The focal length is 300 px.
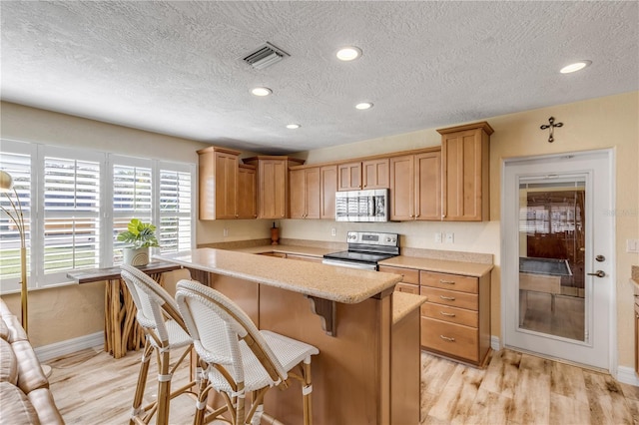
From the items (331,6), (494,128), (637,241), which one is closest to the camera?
(331,6)

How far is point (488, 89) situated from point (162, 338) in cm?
297

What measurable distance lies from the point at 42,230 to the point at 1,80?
4.63 feet

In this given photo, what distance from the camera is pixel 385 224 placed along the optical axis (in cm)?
413

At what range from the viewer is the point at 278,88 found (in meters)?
2.47

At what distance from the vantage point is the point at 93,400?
7.69ft

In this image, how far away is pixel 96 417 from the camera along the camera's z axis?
2146 mm

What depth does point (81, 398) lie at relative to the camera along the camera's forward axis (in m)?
2.37

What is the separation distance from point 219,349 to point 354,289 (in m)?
0.63

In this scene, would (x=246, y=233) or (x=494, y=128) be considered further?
(x=246, y=233)

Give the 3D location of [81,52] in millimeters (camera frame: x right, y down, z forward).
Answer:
(-1534, -1033, 1904)

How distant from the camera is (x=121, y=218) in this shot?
3.50 m

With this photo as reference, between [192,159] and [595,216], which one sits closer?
[595,216]

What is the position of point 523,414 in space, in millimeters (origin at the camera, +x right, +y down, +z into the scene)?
(1509, 1494, 2184)

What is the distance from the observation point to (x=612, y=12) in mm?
1521

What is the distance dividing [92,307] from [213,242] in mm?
1621

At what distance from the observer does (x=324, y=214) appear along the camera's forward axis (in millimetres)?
4414

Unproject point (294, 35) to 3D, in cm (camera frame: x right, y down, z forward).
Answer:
(-15, -103, 172)

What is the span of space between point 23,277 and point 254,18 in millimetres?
3036

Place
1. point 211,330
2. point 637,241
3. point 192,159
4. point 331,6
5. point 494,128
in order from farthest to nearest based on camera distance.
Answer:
point 192,159
point 494,128
point 637,241
point 331,6
point 211,330

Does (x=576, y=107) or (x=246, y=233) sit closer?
(x=576, y=107)

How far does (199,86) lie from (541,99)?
9.96 ft

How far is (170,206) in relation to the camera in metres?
3.98
